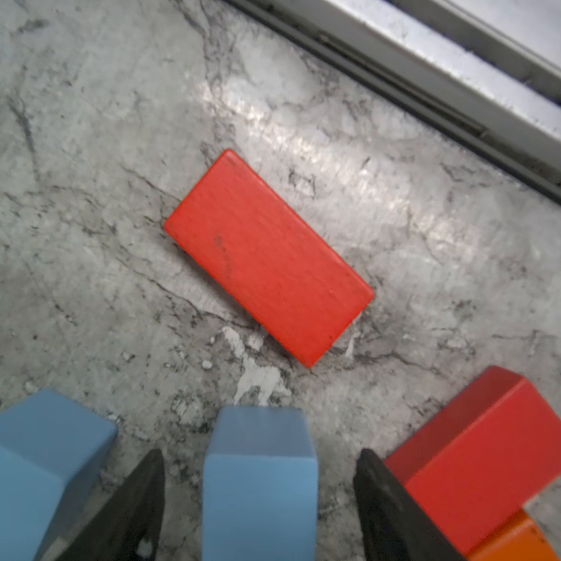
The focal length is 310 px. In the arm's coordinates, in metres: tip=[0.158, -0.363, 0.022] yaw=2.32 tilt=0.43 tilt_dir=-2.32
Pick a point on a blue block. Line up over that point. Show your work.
Blue block: at (261, 486)
Going straight down, the gripper lands at: (255, 463)
Error right in the picture ~ 0.002 m
Error up in the picture ~ 0.005 m, after correcting for the viewing angle (in raw pixels, the point is below the landing spot)
Picture right, in the arm's axes = (cos(yaw), sin(yaw)) = (cos(2.32), sin(2.32)) = (-0.681, 0.732)
Picture up, in the arm's axes = (-sin(yaw), cos(yaw)) = (-0.732, -0.681)
Move = error right * picture right + error up * picture up = 0.002 * (-0.681, 0.732) + 0.005 * (-0.732, -0.681) = (-0.005, -0.002) m
Target = tip + move = (0.158, -0.363) + (-0.005, -0.002) = (0.153, -0.365) m
Distance to move = sqrt((-0.005)**2 + (-0.002)**2) = 0.005 m
Lined up before the move (within 0.02 m)? 0.005 < 0.02, so yes
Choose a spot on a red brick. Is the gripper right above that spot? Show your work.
Red brick: at (485, 452)
Going straight down, the gripper lands at: (255, 463)
Error right in the picture ~ 0.068 m
Error up in the picture ~ 0.005 m
Picture right, in the arm's axes = (cos(yaw), sin(yaw)) = (cos(2.32), sin(2.32)) = (-0.681, 0.732)
Picture up, in the arm's axes = (-sin(yaw), cos(yaw)) = (-0.732, -0.681)
Move = error right * picture right + error up * picture up = 0.068 * (-0.681, 0.732) + 0.005 * (-0.732, -0.681) = (-0.050, 0.046) m
Target = tip + move = (0.158, -0.363) + (-0.050, 0.046) = (0.108, -0.317) m
Distance to move = sqrt((-0.050)**2 + 0.046**2) = 0.068 m
Lined up (within 0.02 m)? 0.068 >= 0.02, so no
